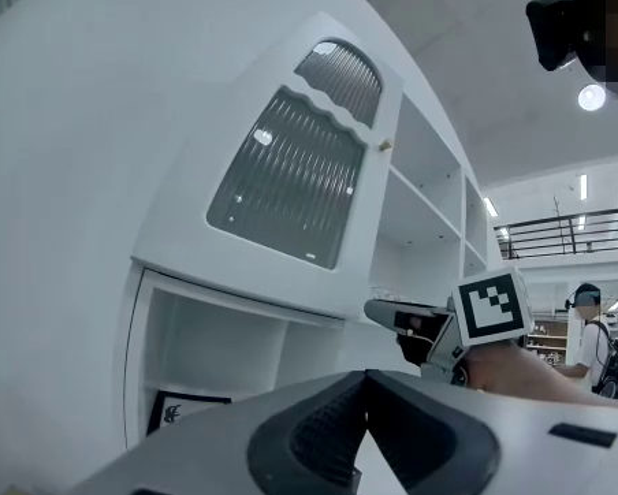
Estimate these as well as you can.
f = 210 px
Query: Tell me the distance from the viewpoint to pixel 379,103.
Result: Maybe 39.3 centimeters.
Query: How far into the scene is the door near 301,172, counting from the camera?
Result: I'd say 29.1 centimeters.
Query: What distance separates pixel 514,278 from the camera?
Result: Around 12.2 centimeters.
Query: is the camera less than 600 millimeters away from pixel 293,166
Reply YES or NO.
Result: YES.
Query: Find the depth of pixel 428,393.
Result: The depth is 6.7 centimeters.
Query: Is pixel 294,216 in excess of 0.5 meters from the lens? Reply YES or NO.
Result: NO.
